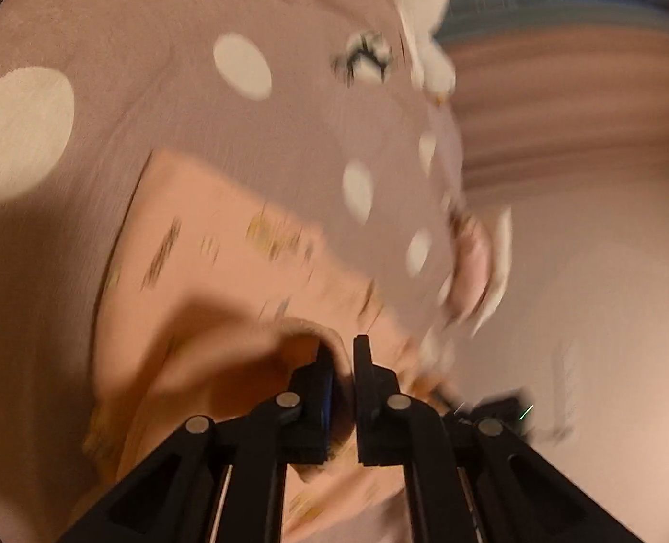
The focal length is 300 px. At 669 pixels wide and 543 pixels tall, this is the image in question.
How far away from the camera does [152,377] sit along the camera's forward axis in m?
0.101

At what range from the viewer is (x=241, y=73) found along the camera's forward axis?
0.181 meters

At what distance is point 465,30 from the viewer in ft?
2.300

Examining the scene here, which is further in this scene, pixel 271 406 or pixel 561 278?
pixel 561 278

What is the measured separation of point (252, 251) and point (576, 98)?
1.408 meters

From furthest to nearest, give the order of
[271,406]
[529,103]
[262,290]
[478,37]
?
[529,103], [478,37], [262,290], [271,406]

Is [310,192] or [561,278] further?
[561,278]

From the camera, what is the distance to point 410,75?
35.3 cm

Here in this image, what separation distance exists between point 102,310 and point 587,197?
178.2cm

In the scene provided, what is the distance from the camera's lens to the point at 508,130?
3.398ft

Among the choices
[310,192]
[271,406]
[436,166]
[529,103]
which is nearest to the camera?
[271,406]

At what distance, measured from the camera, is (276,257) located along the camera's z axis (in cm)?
19.2

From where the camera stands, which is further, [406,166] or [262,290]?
[406,166]

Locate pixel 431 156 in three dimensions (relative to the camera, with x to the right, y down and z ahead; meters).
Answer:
(0.157, -0.189, 0.437)

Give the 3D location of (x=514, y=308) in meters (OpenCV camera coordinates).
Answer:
(0.788, 0.164, 1.115)

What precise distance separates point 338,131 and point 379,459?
1.003ft

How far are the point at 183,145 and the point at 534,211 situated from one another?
1590mm

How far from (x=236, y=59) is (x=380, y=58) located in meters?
0.196

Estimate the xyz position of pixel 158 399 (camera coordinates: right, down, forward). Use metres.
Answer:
(-0.072, 0.052, 0.096)

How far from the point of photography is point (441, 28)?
0.717 m

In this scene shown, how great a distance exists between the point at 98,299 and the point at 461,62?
3.987 feet

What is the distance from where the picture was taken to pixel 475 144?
45.46 inches

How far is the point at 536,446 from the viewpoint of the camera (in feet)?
2.605
